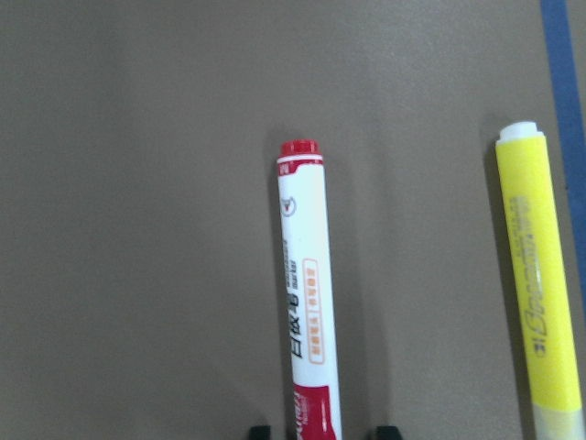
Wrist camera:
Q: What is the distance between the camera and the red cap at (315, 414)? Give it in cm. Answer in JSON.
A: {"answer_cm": 13.9}
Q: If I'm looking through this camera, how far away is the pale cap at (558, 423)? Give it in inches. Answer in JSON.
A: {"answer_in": 5.7}
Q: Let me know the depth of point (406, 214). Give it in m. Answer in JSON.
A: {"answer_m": 0.153}
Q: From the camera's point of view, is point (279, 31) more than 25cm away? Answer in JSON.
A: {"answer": false}
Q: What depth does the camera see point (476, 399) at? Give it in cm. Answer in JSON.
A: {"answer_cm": 15.4}
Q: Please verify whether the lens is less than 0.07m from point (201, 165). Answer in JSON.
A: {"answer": false}
